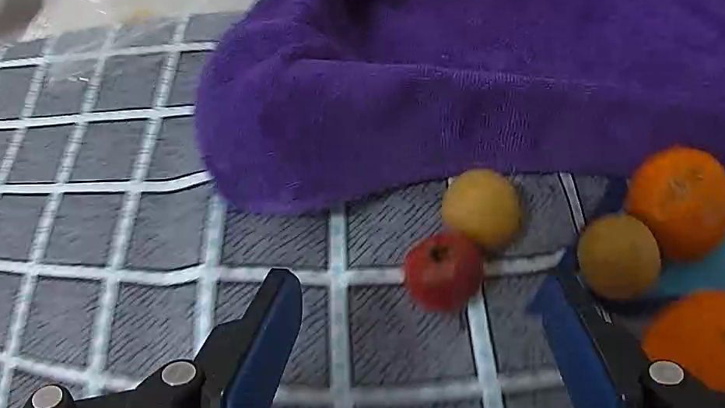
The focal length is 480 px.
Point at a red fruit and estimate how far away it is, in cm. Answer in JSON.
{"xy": [444, 263], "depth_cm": 13.2}
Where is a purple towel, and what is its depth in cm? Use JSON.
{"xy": [613, 35], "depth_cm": 22.4}
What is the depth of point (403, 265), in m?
0.149
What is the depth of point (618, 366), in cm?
7.5
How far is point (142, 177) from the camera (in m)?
0.167
